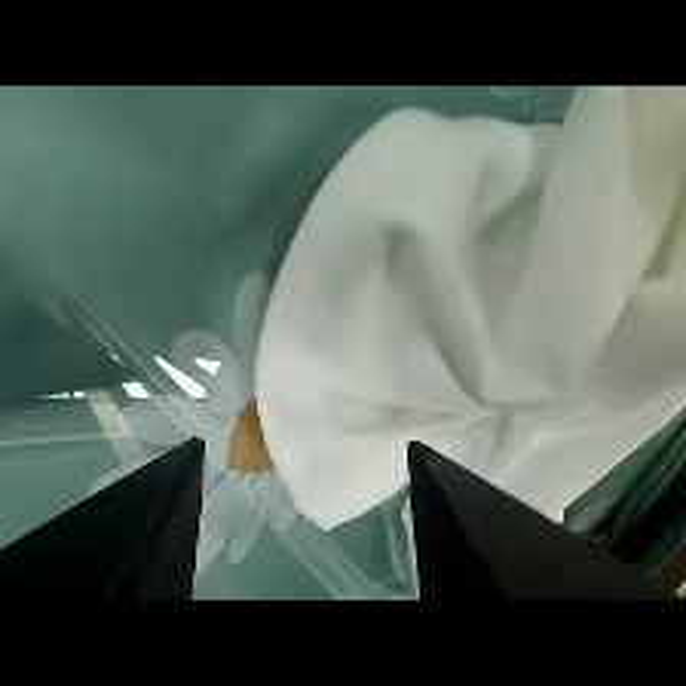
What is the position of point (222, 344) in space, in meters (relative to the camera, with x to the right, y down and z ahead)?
(-0.024, -0.003, 0.183)

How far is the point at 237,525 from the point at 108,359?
3.76 inches

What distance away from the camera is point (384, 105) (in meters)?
0.179

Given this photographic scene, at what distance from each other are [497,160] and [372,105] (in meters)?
0.063

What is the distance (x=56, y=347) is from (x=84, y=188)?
0.035m

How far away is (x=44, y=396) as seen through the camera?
15.5 centimetres

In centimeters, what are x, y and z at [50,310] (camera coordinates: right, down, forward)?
(-5.3, -0.9, 14.5)

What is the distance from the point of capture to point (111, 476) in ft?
0.600

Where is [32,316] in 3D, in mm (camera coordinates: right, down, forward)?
(-56, -7, 143)

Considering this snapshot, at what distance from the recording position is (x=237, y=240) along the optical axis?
0.169 m

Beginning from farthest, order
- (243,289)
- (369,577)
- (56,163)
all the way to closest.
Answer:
(369,577)
(243,289)
(56,163)

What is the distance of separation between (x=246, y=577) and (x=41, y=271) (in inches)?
6.36

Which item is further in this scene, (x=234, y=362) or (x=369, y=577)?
(x=369, y=577)

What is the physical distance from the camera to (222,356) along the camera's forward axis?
0.186m

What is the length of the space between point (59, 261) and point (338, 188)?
7.3 cm

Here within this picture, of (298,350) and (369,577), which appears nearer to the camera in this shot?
(298,350)

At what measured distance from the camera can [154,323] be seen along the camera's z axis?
6.50 inches

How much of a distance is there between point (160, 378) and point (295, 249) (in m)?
0.046

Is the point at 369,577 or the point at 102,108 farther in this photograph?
the point at 369,577

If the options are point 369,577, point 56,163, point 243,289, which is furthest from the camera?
point 369,577

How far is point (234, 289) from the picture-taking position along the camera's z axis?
17.6 cm

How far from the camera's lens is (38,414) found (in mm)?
157

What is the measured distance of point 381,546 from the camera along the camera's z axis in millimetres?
342
